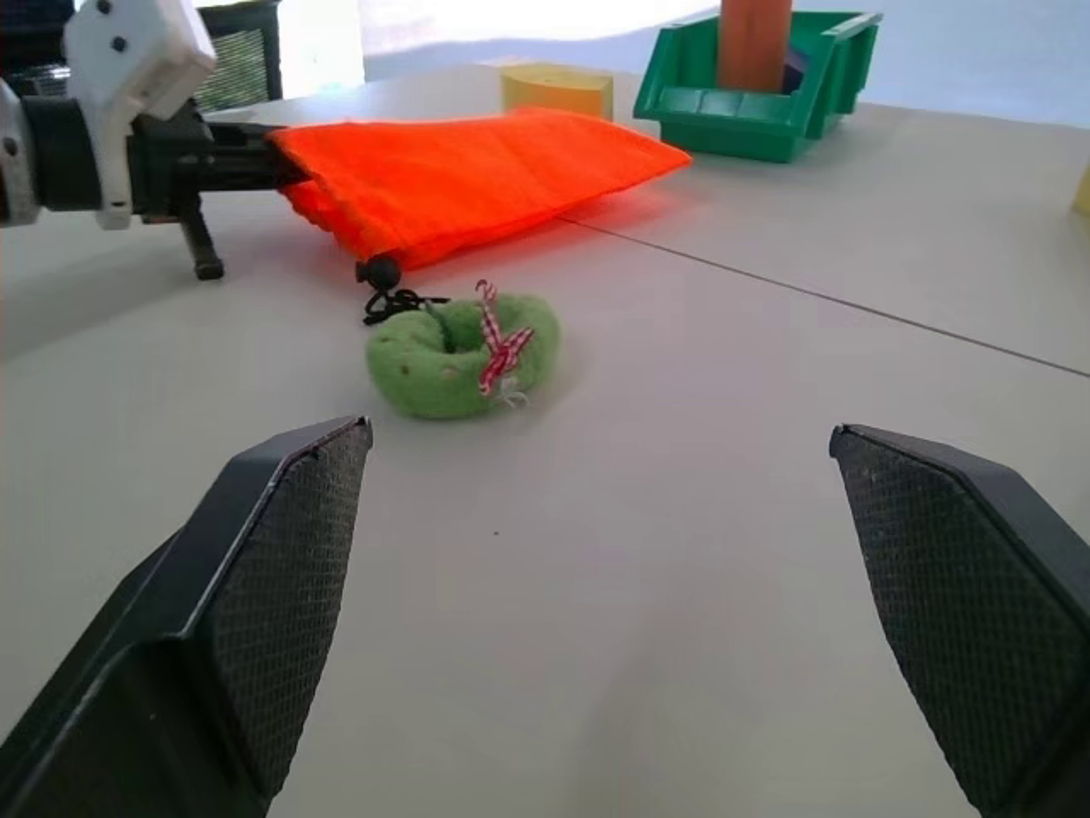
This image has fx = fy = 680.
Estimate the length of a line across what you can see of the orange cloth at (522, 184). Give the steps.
Actual size ≈ 20.8 cm
Edge pixels: (291, 202), (662, 174)
Size in pixels = sqrt((662 - 291)^2 + (202 - 174)^2) = 372 px
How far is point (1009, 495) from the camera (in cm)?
7.0
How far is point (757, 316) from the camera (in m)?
0.28
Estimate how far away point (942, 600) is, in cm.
7.4
